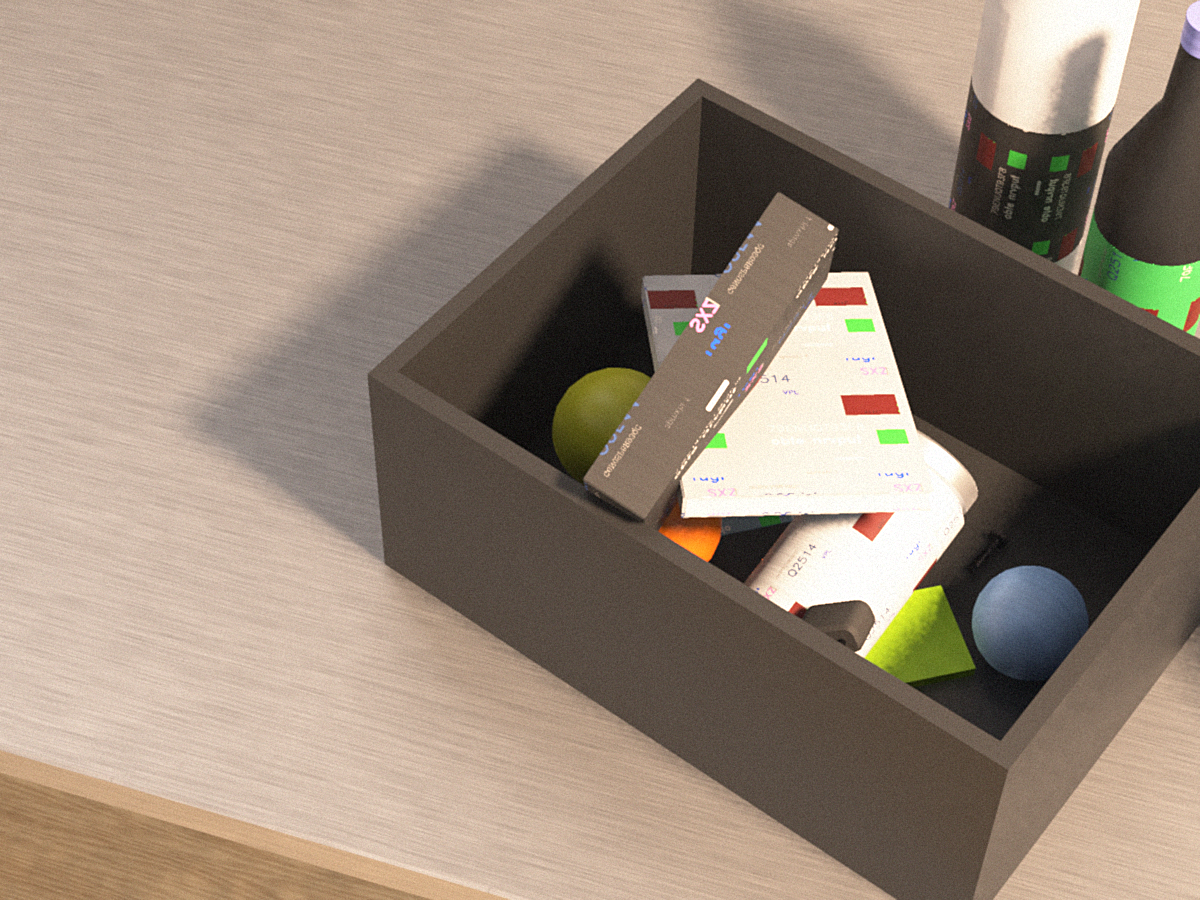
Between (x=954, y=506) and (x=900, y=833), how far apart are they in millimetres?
197

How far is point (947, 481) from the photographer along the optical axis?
1.325 meters

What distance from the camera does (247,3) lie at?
68.05 inches

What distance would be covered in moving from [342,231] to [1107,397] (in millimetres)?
522

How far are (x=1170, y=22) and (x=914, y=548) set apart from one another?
1.969 ft

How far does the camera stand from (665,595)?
122.7 cm

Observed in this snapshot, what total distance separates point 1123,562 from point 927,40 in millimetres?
473

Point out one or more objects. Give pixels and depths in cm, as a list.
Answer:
- book (804, 413): 129.2 cm
- box (715, 361): 122.1 cm

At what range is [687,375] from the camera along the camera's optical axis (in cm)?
121.9

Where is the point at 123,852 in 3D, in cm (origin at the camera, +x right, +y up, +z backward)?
(-42.3, -35.7, -212.3)

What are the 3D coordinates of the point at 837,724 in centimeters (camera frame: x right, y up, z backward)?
(11.9, -13.8, -120.0)

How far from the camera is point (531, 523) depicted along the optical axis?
1268mm

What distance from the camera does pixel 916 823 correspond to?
1212 mm

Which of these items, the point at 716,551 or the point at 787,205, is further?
the point at 716,551

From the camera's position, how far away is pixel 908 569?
1.317m

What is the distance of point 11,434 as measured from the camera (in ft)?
4.820

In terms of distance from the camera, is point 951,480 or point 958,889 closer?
point 958,889
